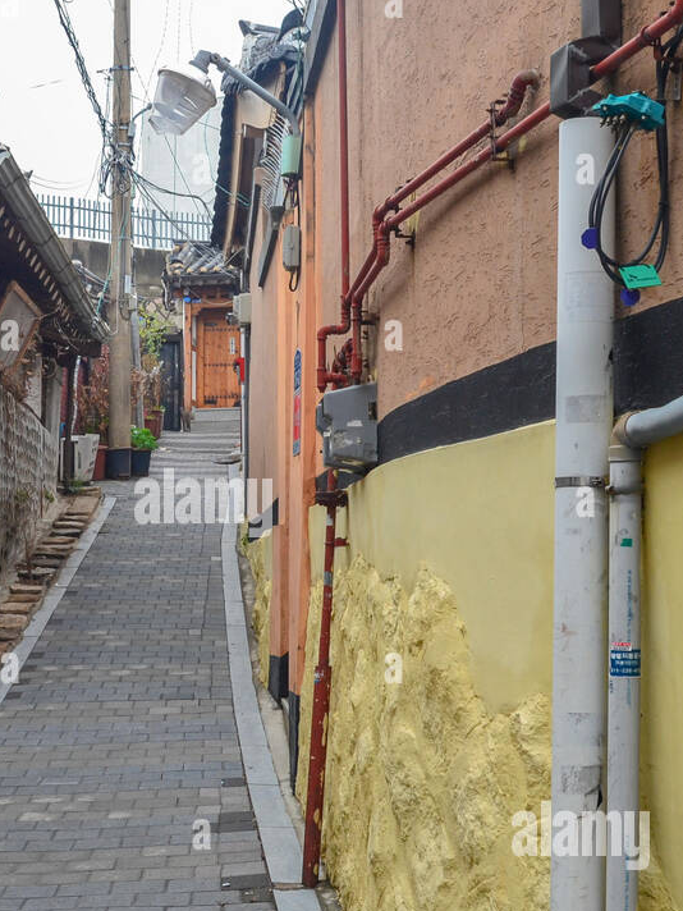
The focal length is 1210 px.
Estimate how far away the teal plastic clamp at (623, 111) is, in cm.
293.8
